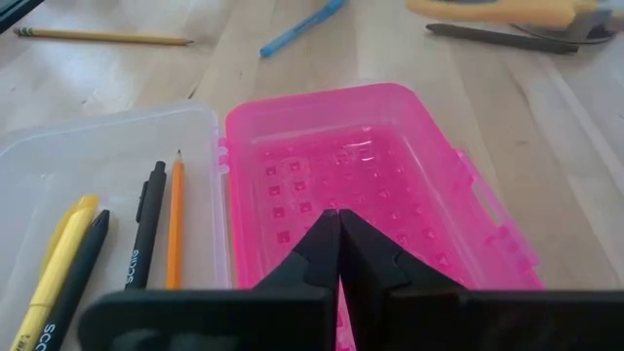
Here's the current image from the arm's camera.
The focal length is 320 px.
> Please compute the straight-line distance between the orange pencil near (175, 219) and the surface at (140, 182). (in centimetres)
Measured point to point, the orange pencil near (175, 219) and the surface at (140, 182) are 4.6 cm apart.
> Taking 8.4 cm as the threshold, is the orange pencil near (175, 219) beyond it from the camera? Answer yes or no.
Yes.
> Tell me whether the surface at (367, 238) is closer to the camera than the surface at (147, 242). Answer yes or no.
Yes.
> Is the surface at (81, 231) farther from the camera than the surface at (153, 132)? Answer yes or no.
No.
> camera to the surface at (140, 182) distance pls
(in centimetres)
The distance from the camera to the surface at (140, 182) is 21.0 cm.
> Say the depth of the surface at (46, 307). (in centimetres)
The distance from the camera to the surface at (46, 307) comes out to 15.2 cm.
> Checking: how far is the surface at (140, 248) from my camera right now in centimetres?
The surface at (140, 248) has a depth from the camera of 17.3 cm.
